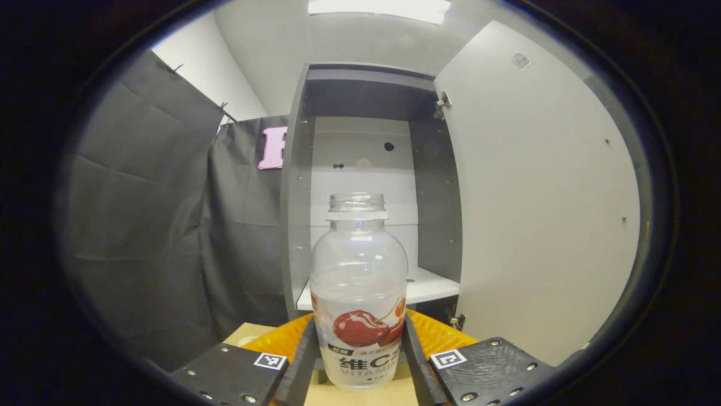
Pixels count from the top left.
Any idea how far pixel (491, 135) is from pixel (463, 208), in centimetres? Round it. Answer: roughly 18cm
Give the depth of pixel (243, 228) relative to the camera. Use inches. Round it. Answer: roughly 32in
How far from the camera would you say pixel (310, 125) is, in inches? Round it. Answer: roughly 20in
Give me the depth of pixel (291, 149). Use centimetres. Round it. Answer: roughly 31cm
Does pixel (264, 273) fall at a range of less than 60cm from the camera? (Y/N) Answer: N
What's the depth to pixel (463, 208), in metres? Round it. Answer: roughly 0.37m
